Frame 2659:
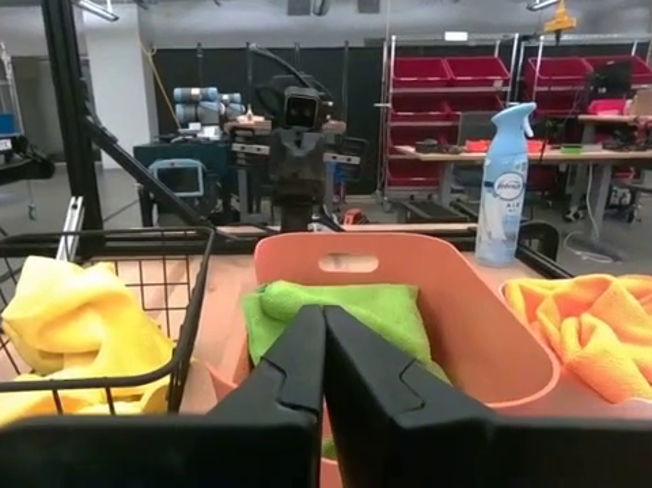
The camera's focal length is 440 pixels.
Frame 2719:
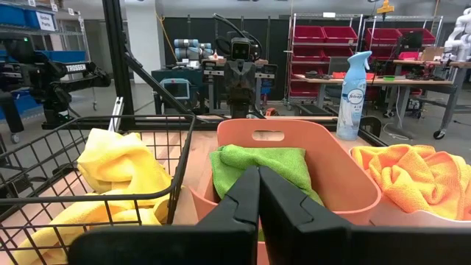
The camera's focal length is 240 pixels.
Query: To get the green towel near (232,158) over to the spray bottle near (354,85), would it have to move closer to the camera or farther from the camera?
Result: farther
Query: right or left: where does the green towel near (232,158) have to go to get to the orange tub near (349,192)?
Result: right
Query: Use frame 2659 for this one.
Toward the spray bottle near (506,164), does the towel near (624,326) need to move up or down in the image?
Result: up
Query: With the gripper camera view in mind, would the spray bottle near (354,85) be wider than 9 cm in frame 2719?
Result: no
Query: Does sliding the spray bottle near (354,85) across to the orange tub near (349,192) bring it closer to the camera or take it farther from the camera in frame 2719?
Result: closer
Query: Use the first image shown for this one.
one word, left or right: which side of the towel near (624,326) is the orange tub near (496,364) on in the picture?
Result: left
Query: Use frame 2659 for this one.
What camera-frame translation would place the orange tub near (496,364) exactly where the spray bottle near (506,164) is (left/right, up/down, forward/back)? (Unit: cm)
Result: right by 18.2 cm, up by 19.5 cm, forward by 34.7 cm
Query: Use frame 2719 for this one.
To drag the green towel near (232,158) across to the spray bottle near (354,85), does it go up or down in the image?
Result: up
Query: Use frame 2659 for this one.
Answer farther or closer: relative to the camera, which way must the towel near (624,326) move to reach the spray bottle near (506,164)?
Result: farther
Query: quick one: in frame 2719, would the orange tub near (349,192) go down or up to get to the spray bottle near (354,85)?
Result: up
